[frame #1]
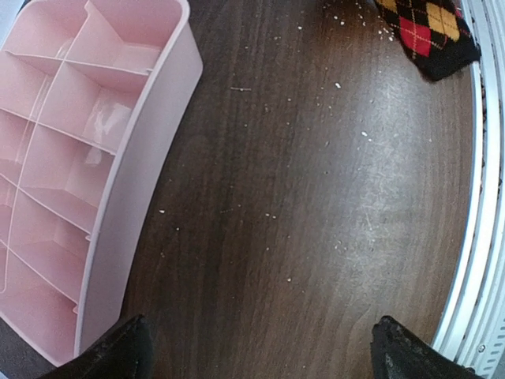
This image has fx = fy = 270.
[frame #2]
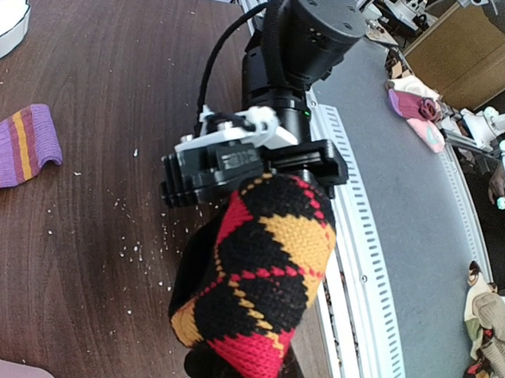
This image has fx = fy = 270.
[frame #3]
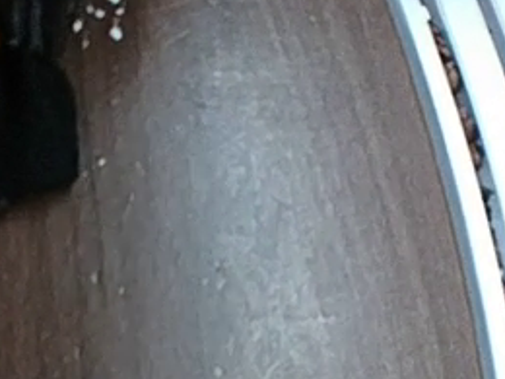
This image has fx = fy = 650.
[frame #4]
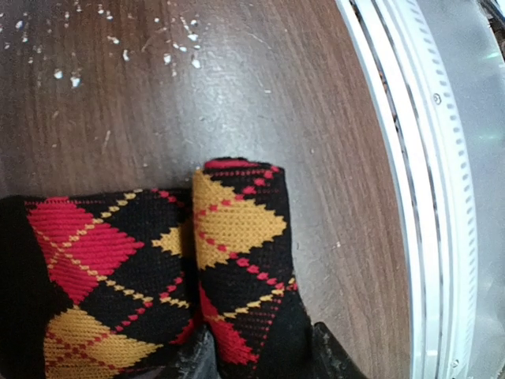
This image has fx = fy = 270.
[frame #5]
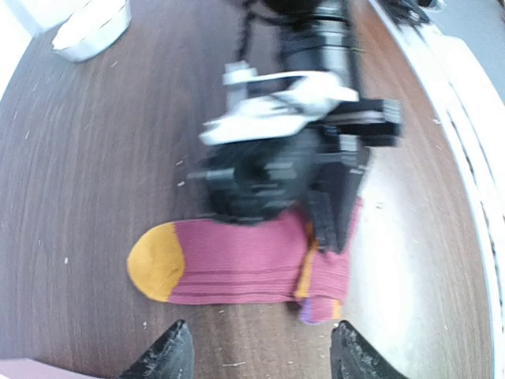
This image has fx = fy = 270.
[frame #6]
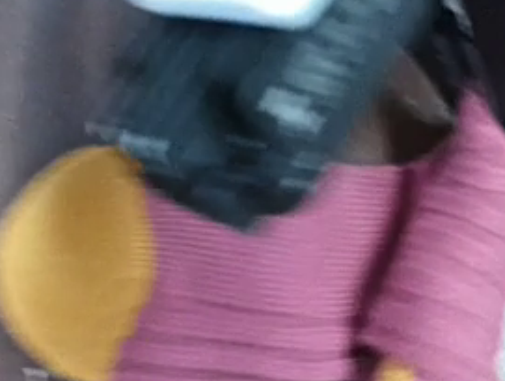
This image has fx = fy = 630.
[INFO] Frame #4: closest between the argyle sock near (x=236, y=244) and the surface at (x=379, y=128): the argyle sock near (x=236, y=244)
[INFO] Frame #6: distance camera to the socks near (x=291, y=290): 17.7 centimeters
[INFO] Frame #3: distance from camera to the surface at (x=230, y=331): 18.8 centimeters
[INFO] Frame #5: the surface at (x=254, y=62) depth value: 27.8 centimeters
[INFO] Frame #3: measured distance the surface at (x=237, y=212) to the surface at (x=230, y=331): 3.7 centimeters
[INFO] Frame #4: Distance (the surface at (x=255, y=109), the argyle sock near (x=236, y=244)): 6.8 centimeters
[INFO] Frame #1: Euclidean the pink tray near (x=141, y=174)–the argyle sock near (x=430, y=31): 30.2 centimeters
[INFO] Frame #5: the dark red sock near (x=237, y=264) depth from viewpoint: 20.3 centimeters
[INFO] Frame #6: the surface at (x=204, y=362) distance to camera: 17.7 centimeters
